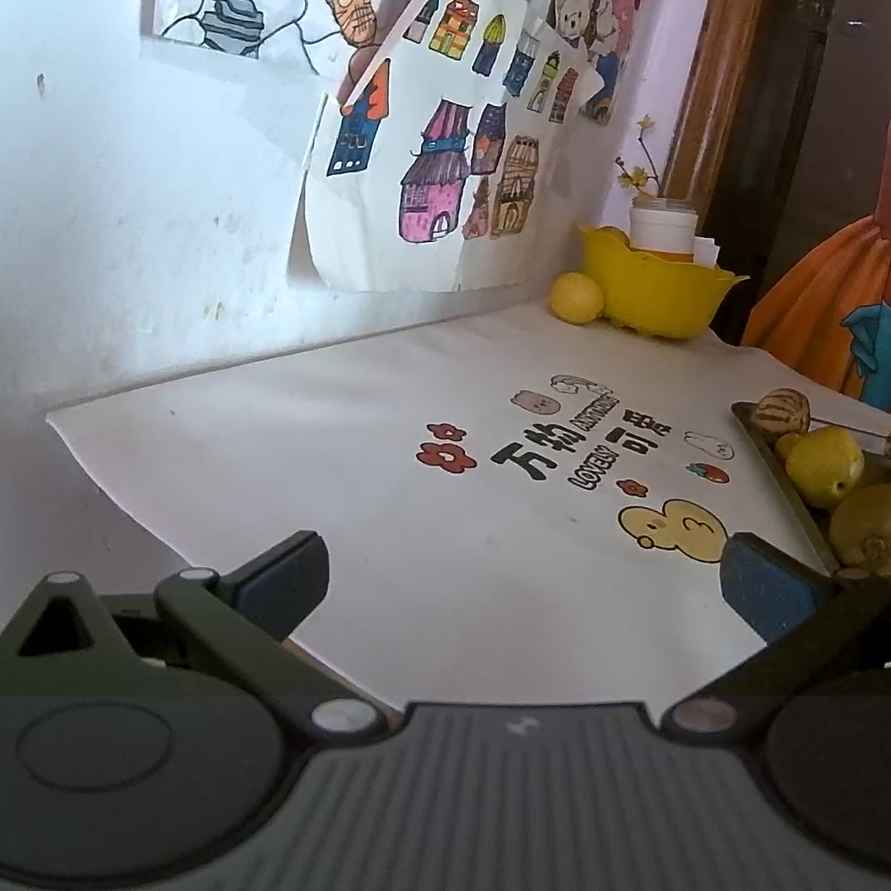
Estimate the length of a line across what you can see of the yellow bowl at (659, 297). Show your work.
Actual size ≈ 16.8 cm
Edge pixels: (583, 264), (715, 313)
Size in pixels = √((715 - 583)² + (313 - 264)²) = 141 px
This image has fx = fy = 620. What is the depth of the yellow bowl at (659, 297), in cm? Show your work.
Distance = focal length × actual size / size in pixels = 620 × 16.8 / 141 = 73.9 cm
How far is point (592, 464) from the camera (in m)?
0.36
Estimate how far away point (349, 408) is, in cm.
33.4
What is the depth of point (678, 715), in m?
0.06
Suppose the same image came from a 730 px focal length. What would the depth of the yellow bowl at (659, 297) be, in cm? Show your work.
Distance = focal length × actual size / size in pixels = 730 × 16.8 / 141 = 87.0 cm
